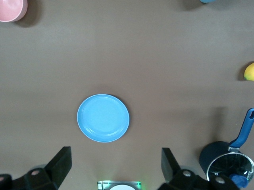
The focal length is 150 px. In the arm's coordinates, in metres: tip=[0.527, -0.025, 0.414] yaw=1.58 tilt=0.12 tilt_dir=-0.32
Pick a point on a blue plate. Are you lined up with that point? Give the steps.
Blue plate: at (103, 118)
Where the gripper would land: (128, 85)
Error right in the picture ~ -0.100 m
Error up in the picture ~ -0.127 m
Picture right, in the arm's axes = (cos(yaw), sin(yaw)) = (cos(1.58), sin(1.58)) = (-0.009, 1.000)
Picture up, in the arm's axes = (-sin(yaw), cos(yaw)) = (-1.000, -0.009)
Move = error right * picture right + error up * picture up = -0.100 * (-0.009, 1.000) + (-0.127) * (-1.000, -0.009) = (0.128, -0.099) m
Target = tip + move = (0.527, -0.025) + (0.128, -0.099) = (0.655, -0.124) m
Length of the move = sqrt(0.128**2 + (-0.099)**2) = 0.162 m
Lined up (within 0.02 m)? 0.162 >= 0.02, so no
